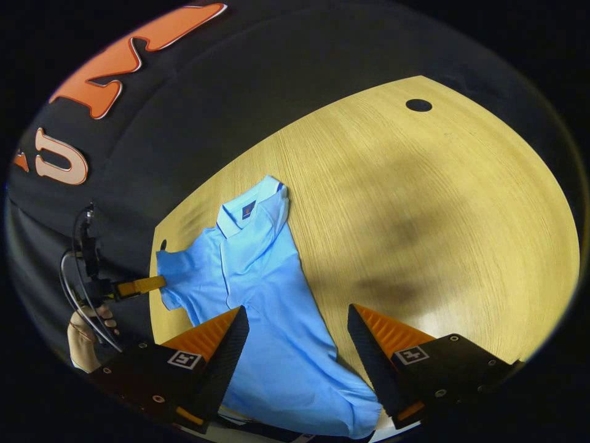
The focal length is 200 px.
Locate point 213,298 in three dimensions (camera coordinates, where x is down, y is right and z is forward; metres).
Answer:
(0.176, -0.164, 0.346)

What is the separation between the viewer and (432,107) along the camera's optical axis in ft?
0.81

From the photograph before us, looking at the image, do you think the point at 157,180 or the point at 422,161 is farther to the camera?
the point at 157,180

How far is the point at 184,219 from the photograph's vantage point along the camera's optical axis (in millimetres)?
555

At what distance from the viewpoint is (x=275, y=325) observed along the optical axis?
0.25 meters

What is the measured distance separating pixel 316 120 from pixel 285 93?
106 millimetres

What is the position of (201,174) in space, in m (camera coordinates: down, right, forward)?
(-0.162, -0.278, 0.530)

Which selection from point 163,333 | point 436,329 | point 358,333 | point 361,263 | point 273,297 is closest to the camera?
point 358,333

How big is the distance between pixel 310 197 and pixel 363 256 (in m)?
0.14

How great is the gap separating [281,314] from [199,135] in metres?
0.45

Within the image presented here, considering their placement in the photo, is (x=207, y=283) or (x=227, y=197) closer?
(x=207, y=283)

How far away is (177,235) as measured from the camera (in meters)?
0.55

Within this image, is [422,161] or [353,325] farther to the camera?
[422,161]

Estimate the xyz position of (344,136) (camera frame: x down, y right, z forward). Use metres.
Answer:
(-0.182, 0.094, 0.335)

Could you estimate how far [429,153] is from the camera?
0.23m

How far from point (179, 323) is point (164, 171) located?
1.564 feet

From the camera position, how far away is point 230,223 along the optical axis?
1.297 ft

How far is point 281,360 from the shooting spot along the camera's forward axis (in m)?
0.22

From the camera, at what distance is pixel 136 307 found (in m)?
0.67

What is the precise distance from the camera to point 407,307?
177 mm

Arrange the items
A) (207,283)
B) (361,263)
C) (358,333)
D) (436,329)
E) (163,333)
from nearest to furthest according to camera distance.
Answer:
(358,333) → (436,329) → (361,263) → (207,283) → (163,333)

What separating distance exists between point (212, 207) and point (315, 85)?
1.376ft

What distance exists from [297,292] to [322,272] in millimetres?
47
